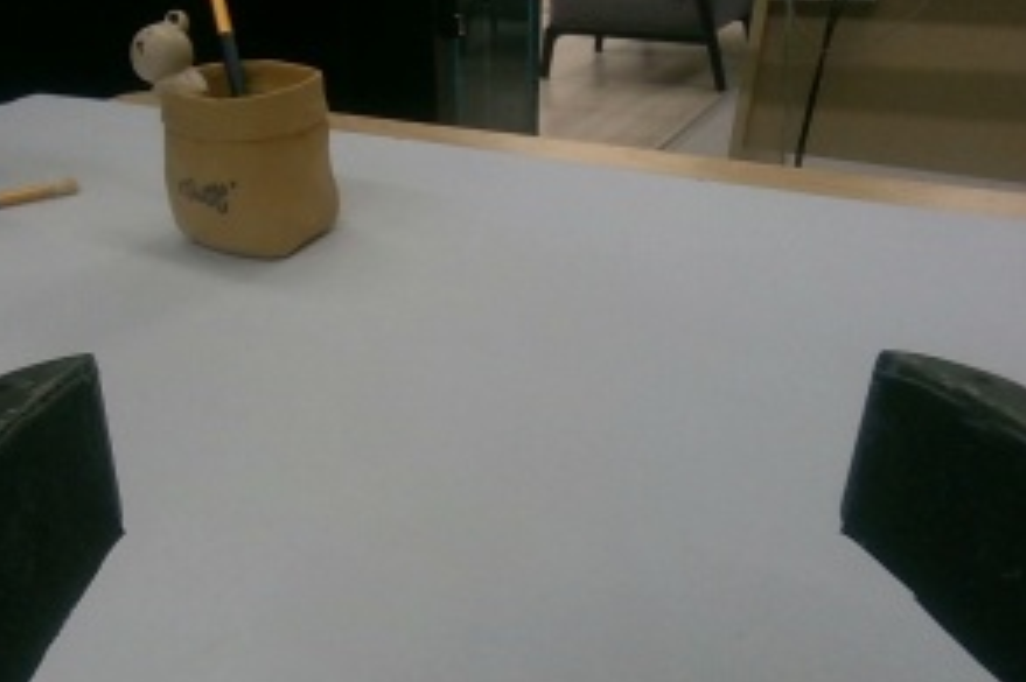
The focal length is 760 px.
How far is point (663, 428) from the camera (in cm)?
24.9
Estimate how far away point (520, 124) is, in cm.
224.1
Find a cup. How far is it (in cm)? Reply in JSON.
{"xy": [250, 173], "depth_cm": 34.8}
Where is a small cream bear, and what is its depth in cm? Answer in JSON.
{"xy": [162, 50], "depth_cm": 33.6}
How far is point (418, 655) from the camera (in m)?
0.185
